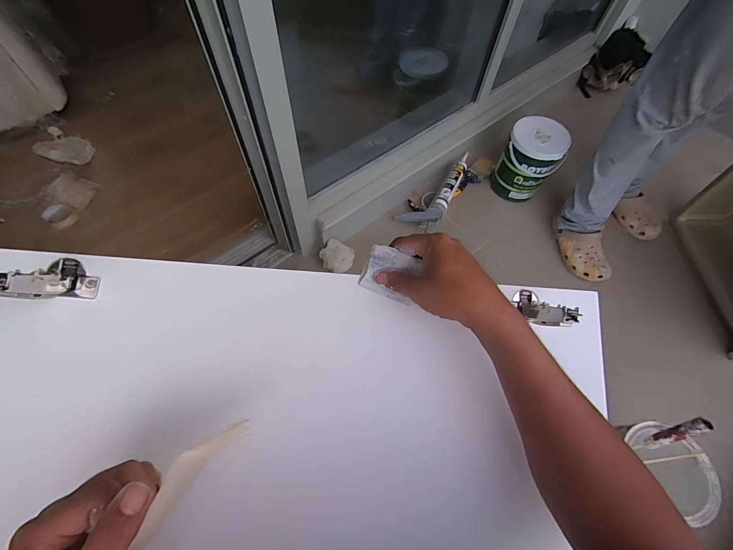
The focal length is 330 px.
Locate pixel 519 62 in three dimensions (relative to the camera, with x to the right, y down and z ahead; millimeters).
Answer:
(575, -798, 1251)

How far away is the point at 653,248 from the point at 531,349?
3.646ft

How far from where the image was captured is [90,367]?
0.38 m

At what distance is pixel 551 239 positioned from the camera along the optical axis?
1.08 metres

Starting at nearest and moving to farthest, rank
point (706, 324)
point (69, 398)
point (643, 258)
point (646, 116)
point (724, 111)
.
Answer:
point (69, 398)
point (646, 116)
point (724, 111)
point (706, 324)
point (643, 258)

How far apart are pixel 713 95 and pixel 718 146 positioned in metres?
0.44

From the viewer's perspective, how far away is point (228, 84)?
0.58 meters

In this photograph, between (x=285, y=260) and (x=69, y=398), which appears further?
(x=285, y=260)

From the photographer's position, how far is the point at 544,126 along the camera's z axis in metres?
1.02

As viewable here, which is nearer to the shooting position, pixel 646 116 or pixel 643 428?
pixel 643 428

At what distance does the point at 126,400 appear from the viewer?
403 millimetres

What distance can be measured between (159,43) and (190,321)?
1439 mm

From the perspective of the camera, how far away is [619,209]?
1123 mm

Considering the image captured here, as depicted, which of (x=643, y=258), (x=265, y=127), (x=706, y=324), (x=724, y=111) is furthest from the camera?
(x=643, y=258)

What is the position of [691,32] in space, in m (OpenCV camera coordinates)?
(0.659, -0.492, 0.676)

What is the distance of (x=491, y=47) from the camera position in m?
0.96

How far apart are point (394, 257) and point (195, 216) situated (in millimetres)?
911

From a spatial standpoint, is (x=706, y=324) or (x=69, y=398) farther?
(x=706, y=324)

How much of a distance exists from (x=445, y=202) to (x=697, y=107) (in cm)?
58.7

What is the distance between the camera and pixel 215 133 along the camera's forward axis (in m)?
1.21

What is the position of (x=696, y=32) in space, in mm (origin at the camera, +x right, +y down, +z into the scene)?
(658, -484, 666)

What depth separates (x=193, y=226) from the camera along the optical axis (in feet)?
3.44

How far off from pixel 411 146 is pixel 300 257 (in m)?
0.49
